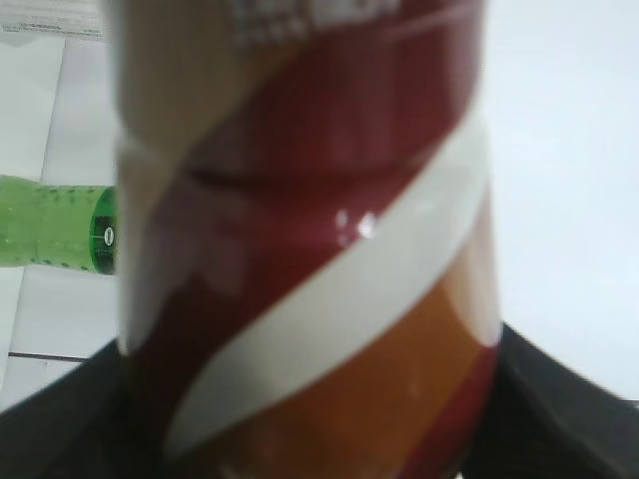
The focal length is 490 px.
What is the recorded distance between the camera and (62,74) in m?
0.396

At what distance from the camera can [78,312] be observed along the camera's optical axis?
0.368m

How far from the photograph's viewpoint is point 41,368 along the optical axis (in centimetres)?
36.3

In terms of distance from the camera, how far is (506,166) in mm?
427

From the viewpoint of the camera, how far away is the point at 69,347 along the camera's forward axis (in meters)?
0.365

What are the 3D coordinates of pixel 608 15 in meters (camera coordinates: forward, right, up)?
(0.422, 0.245, 0.176)

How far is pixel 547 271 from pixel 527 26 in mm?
211

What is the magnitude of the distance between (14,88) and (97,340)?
7.99 inches

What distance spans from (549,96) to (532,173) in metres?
0.067

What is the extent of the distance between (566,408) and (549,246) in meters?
0.386

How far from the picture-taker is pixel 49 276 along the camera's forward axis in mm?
373

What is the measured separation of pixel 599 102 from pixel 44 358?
0.488 m

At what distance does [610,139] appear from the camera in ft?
1.373

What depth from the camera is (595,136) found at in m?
0.419

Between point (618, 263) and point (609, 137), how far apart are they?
0.352ft

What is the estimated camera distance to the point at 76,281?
37.2cm

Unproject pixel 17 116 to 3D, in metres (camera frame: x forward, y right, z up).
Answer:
(0.380, -0.234, 0.081)

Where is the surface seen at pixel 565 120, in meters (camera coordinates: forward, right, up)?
(0.420, 0.207, 0.086)
